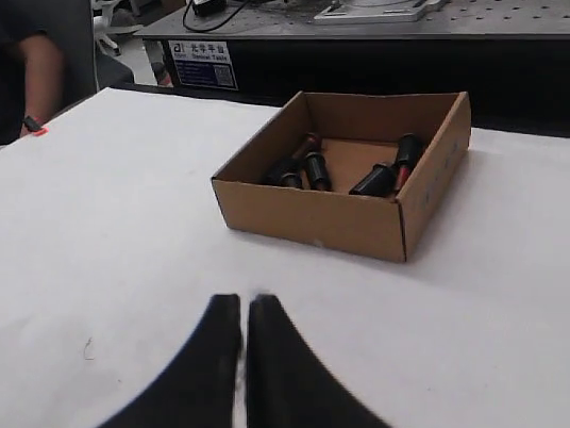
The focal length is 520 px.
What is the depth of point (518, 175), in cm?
39.1
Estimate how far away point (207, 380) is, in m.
0.084
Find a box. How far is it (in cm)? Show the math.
Pixel: (315, 218)
Edges: (213, 177), (453, 177)
Apparent size = 453 - 213 = 240 px
Real size ≈ 18.3 cm
Depth = focal length * real size / apparent size = 520 * 18.3 / 240 = 39.6 cm
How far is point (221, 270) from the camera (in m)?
0.386
